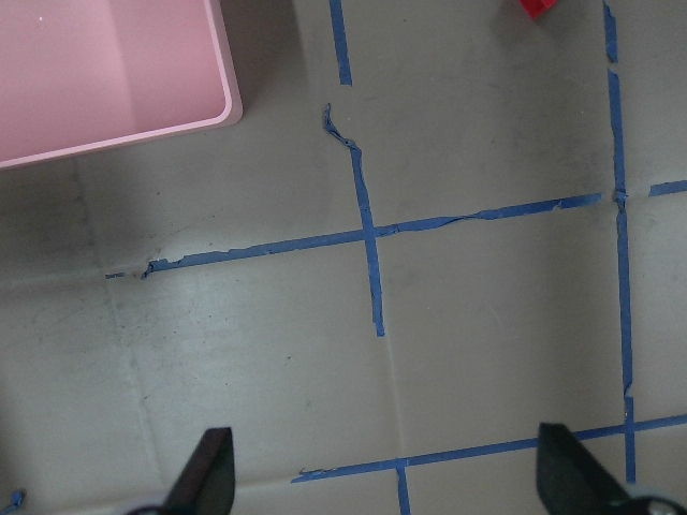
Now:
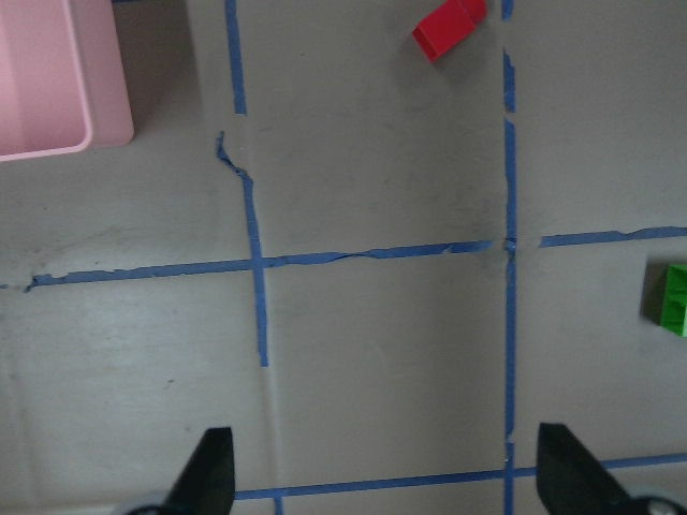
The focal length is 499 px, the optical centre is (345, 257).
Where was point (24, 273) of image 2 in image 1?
[140, 259]
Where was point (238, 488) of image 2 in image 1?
[360, 462]
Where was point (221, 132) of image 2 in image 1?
[328, 104]
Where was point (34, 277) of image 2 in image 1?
[151, 263]
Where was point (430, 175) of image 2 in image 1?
[537, 131]
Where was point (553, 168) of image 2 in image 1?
[658, 115]
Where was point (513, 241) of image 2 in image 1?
[623, 192]
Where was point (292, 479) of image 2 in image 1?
[412, 449]
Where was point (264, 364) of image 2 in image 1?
[381, 333]
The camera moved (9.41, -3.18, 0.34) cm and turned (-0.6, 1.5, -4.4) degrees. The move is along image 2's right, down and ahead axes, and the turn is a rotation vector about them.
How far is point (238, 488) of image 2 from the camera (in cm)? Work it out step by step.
In image 1: (360, 462)
Lens distortion: small
Without the rotation = (360, 462) rotated by (0.6, -1.5, 4.4) degrees = (331, 456)
Disparity in x = 331 - 238 = 93 px
Pixels from centre = 331 - 345 = -14 px
Depth = (focal length · move right - pixels from centre · move ahead) / disparity = (499 · 9.41 - (-14) · 0.34) / 93 = (4695.59 - (-4.76)) / 93 = 4700.35 / 93 = 50.5 cm
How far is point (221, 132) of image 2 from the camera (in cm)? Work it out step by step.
In image 1: (328, 104)
Lens distortion: small
Without the rotation = (328, 104) rotated by (0.6, -1.5, 4.4) degrees = (327, 97)
Disparity in x = 327 - 221 = 106 px
Pixels from centre = 327 - 345 = -18 px
Depth = (focal length · move right - pixels from centre · move ahead) / disparity = (499 · 9.41 - (-18) · 0.34) / 106 = (4695.59 - (-6.12)) / 106 = 4701.71 / 106 = 44.4 cm
